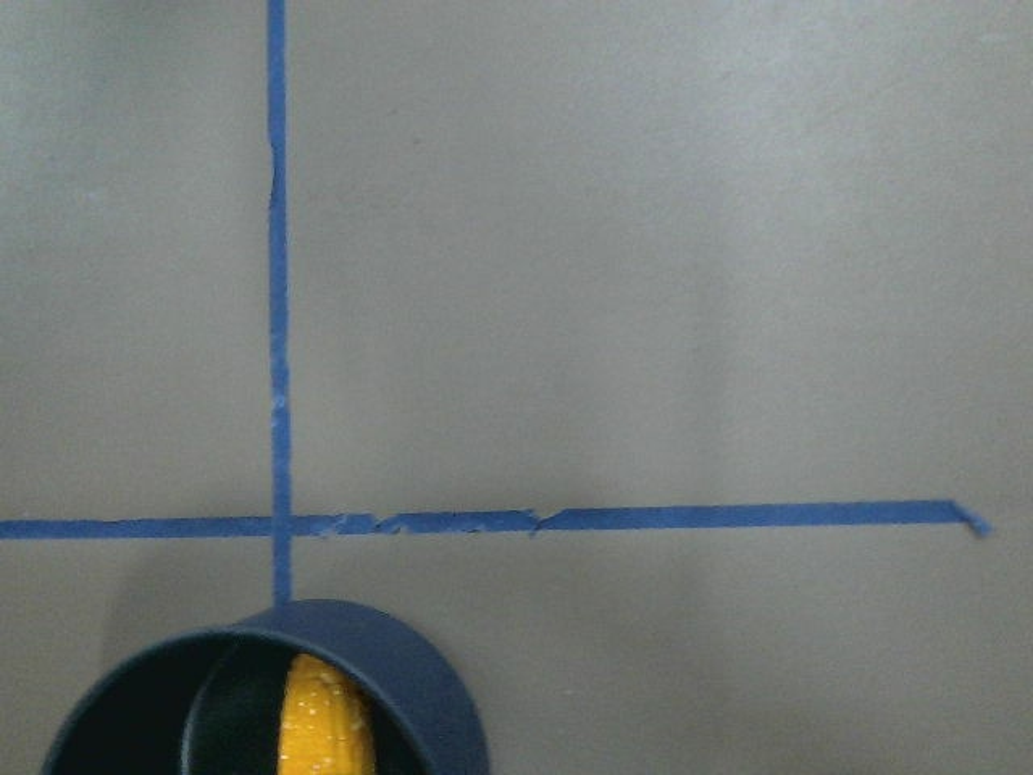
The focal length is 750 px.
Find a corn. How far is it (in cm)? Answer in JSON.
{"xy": [325, 719], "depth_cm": 32.9}
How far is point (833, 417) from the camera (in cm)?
33.4
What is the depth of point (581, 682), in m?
0.34
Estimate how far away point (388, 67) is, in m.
0.38
